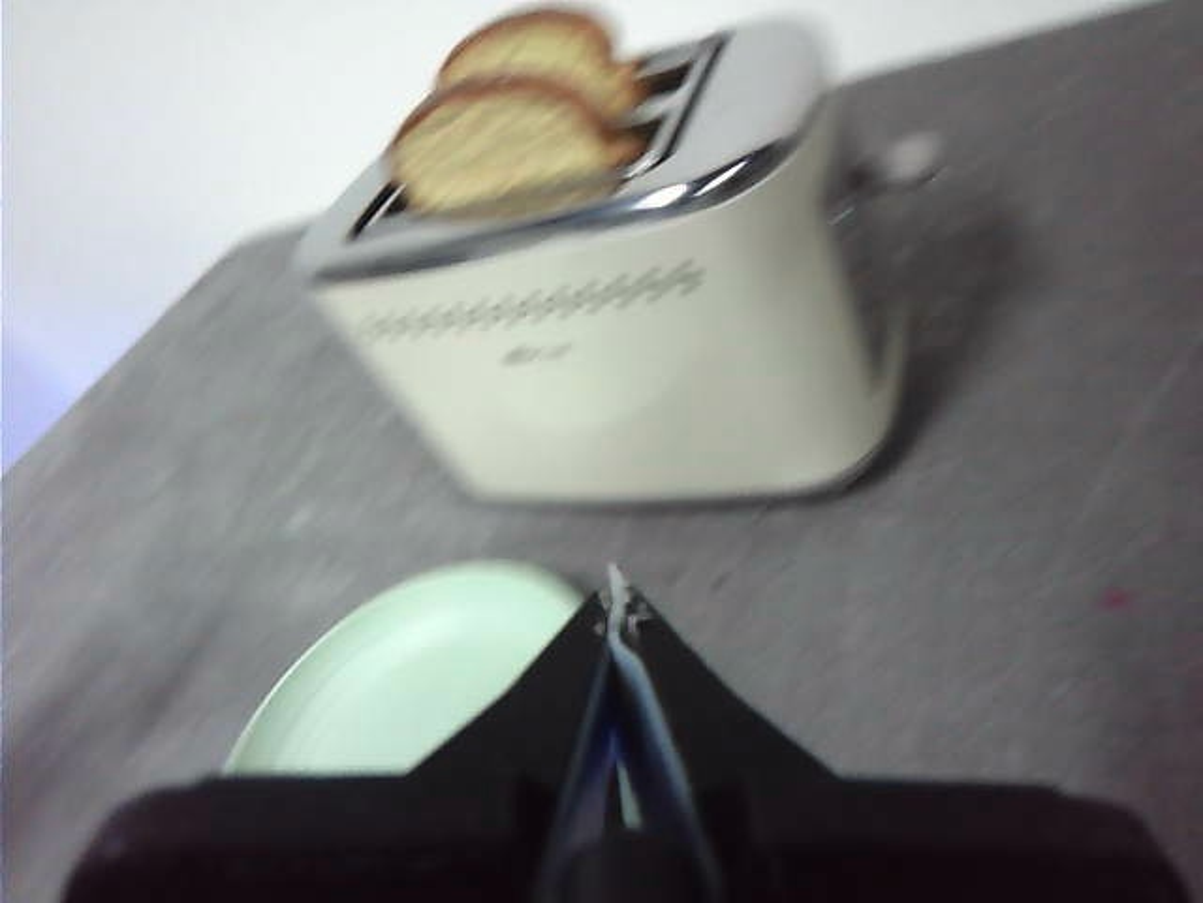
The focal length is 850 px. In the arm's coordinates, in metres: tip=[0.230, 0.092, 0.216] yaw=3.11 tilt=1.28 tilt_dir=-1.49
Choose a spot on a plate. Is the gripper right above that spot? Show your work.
Plate: pixel (405, 665)
Where the gripper would land: below the image
Gap right in the image ≈ -0.184 m
Gap up in the image ≈ 0.174 m
Image right, in the arm's axes = (cos(yaw), sin(yaw)) = (cos(3.11), sin(3.11)) = (-1.000, 0.032)
Image up, in the arm's axes = (-sin(yaw), cos(yaw)) = (-0.032, -1.000)
Move = gap right × image right + gap up × image up = -0.184 × (-1.000, 0.032) + 0.174 × (-0.032, -1.000) = (0.178, -0.180) m
Goal = tip + move = (0.230, 0.092) + (0.178, -0.180) = (0.408, -0.088) m
Distance to move = √(0.178² + (-0.180)²) = 0.253 m
Lined up (within 0.02 m)? 0.253 ≥ 0.02, so no
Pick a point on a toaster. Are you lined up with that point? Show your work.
Toaster: pixel (621, 367)
Where the gripper would land: below the image
Gap right in the image ≈ -0.030 m
Gap up in the image ≈ 0.209 m
Image right, in the arm's axes = (cos(yaw), sin(yaw)) = (cos(3.11), sin(3.11)) = (-1.000, 0.032)
Image up, in the arm's axes = (-sin(yaw), cos(yaw)) = (-0.032, -1.000)
Move = gap right × image right + gap up × image up = -0.030 × (-1.000, 0.032) + 0.209 × (-0.032, -1.000) = (0.023, -0.210) m
Goal = tip + move = (0.230, 0.092) + (0.023, -0.210) = (0.253, -0.118) m
Distance to move = √(0.023² + (-0.210)²) = 0.211 m
Lined up (within 0.02 m)? 0.211 ≥ 0.02, so no
